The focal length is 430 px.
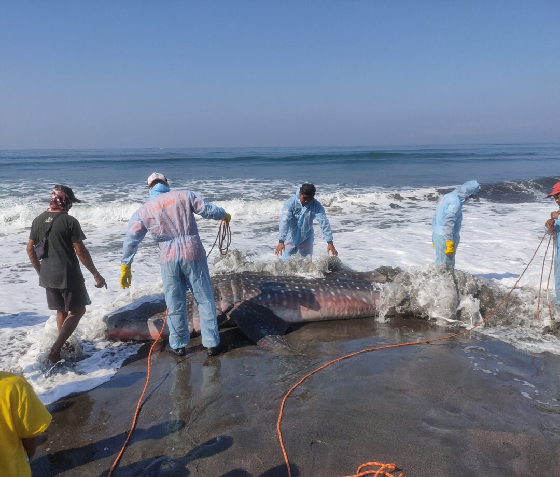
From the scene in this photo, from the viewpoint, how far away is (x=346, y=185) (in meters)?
25.7

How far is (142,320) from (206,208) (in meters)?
1.88

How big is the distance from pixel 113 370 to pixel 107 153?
64.0 meters

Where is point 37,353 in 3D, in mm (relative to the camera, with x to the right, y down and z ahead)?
(-2701, 1277, 4738)

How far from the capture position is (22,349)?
508 centimetres

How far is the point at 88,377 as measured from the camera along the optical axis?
4480 mm

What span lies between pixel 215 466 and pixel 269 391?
1110 millimetres

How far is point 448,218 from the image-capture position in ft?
21.4

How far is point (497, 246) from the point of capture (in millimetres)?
10477

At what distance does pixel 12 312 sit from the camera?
6375 mm

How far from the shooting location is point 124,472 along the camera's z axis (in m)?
3.01

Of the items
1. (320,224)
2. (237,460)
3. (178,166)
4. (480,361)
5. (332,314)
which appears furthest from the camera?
(178,166)

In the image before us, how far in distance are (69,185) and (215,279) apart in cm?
2239

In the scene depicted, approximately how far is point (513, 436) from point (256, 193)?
19793 millimetres

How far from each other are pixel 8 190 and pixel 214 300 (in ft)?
74.0

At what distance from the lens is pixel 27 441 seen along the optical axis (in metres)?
2.11

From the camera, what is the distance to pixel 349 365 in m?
4.64

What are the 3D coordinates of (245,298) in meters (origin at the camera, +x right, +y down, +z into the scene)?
(-0.48, 0.83, 5.87)

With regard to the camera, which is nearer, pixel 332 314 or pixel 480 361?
pixel 480 361

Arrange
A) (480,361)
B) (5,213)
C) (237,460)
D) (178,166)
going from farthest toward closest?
1. (178,166)
2. (5,213)
3. (480,361)
4. (237,460)

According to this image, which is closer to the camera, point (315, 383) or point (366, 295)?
point (315, 383)

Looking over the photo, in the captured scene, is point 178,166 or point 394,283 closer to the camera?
point 394,283

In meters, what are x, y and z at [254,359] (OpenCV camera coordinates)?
(-0.29, 1.38, 4.88)
